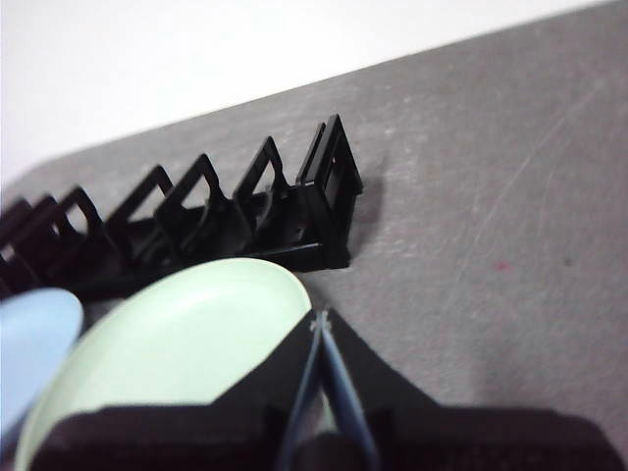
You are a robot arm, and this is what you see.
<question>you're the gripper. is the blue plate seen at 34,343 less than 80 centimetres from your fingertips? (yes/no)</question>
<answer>Yes</answer>
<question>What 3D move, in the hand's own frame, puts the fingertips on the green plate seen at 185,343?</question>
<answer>Left by 10.2 centimetres, down by 12.4 centimetres and forward by 17.5 centimetres</answer>
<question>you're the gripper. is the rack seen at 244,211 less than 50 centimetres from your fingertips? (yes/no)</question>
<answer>Yes</answer>
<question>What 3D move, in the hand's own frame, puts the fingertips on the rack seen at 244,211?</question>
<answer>Left by 6.0 centimetres, down by 3.5 centimetres and forward by 21.9 centimetres</answer>
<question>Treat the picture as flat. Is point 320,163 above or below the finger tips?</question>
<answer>Above</answer>
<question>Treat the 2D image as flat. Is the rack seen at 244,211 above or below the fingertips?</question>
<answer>Above</answer>
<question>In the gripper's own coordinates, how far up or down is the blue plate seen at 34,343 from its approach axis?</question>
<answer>Down by 16.8 centimetres</answer>
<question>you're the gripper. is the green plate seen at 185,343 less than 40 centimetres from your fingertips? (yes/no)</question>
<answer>Yes</answer>
